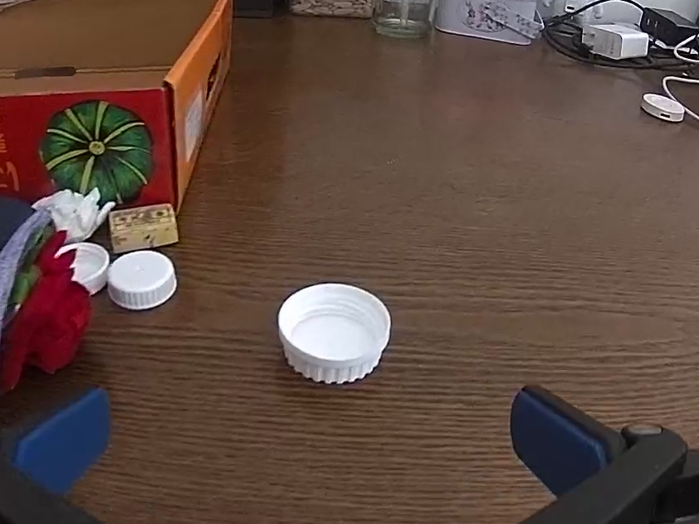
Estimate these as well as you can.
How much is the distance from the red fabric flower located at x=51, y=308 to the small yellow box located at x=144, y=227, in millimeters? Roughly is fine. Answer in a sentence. In the real scene, the red fabric flower and the small yellow box located at x=144, y=227 are separated by 93 millimeters, point to point.
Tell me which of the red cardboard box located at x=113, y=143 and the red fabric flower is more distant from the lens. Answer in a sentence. Measured from the camera, the farther of the red cardboard box located at x=113, y=143 and the red fabric flower is the red cardboard box.
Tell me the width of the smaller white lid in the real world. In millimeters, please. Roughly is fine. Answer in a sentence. Side to side, the width of the smaller white lid is about 30 millimeters.
